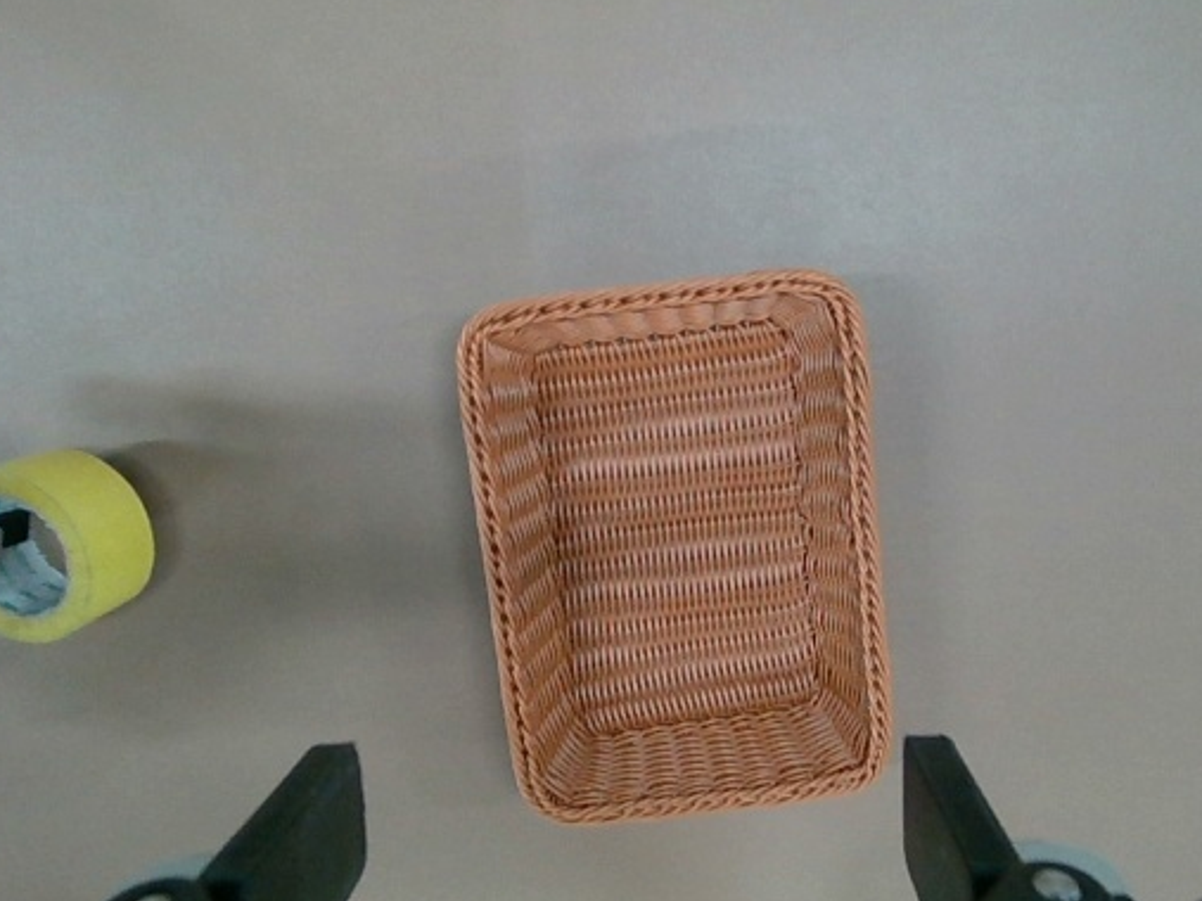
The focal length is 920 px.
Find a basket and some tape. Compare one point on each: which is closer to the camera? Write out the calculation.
Basket: pixel (672, 463), depth ≈ 62.1 cm
Tape: pixel (34, 601), depth ≈ 55.6 cm
Depths: 55.6 < 62.1
Answer: tape
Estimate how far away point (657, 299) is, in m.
0.56
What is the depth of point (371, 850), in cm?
66.0
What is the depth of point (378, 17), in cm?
57.7
